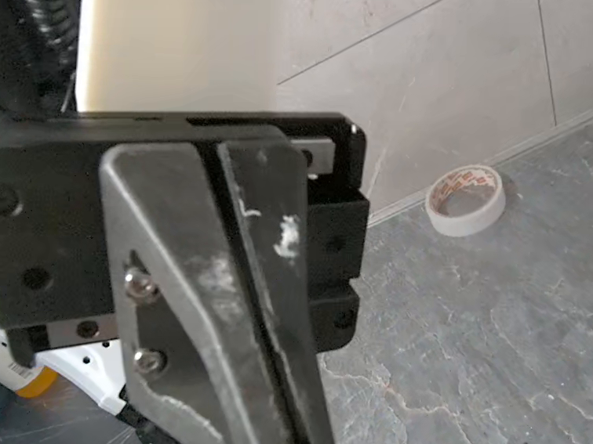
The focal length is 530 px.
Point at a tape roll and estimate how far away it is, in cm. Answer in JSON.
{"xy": [474, 179], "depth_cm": 63.8}
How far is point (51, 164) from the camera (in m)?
0.113
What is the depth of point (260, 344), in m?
0.097
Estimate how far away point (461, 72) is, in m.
0.668
